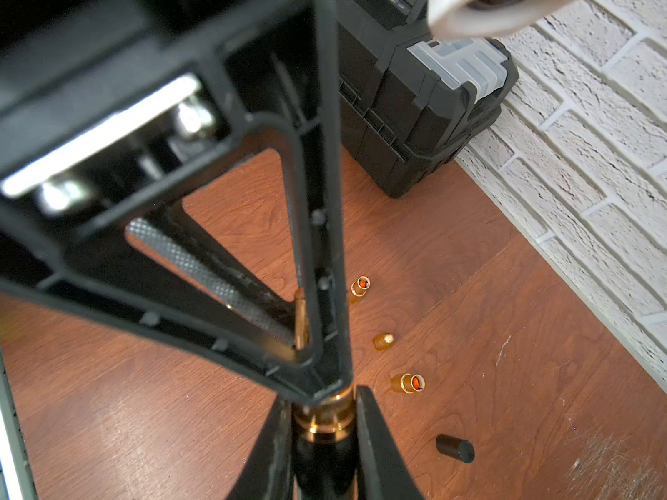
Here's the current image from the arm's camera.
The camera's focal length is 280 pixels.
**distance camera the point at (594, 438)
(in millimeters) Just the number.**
386

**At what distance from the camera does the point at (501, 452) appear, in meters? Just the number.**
0.359

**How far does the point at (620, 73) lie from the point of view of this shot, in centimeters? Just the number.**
35.0

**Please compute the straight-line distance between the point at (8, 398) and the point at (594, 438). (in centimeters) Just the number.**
70.3

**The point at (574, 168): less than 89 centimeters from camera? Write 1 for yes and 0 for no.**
1

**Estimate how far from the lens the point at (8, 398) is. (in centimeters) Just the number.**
29.2

